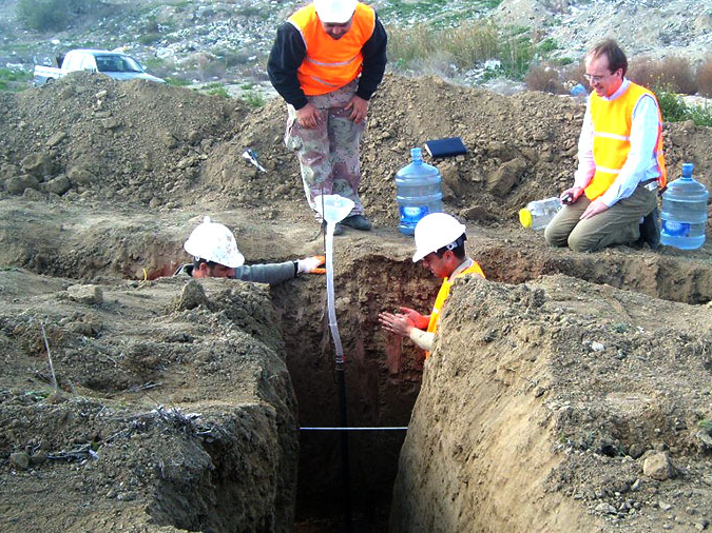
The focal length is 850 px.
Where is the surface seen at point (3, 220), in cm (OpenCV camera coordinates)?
(-302, -39, 740)

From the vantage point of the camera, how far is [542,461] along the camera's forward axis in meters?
3.33

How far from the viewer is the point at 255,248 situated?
690 cm

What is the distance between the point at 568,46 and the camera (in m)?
19.0

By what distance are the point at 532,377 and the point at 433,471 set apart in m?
1.04

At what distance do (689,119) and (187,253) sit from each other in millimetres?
5899

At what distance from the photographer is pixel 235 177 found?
336 inches

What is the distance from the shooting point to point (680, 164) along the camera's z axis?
822cm

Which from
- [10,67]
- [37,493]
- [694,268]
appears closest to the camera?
[37,493]

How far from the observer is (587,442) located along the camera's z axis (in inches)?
127

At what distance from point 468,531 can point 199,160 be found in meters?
5.97

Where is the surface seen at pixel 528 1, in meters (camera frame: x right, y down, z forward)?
(4.84, -7.43, 23.75)

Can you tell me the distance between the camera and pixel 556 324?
13.6 feet

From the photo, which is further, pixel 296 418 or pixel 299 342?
pixel 299 342

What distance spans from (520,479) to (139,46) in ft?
85.5

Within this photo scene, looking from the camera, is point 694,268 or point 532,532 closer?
point 532,532

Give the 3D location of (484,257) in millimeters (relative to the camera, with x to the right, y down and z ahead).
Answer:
(987, -69, 6515)

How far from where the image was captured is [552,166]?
8264 millimetres

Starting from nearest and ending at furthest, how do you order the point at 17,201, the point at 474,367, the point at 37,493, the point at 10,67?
the point at 37,493 → the point at 474,367 → the point at 17,201 → the point at 10,67

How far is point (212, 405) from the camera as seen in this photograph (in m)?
3.80

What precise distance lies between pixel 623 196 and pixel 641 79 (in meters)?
8.97

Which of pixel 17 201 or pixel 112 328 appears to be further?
pixel 17 201

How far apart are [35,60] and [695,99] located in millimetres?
20150
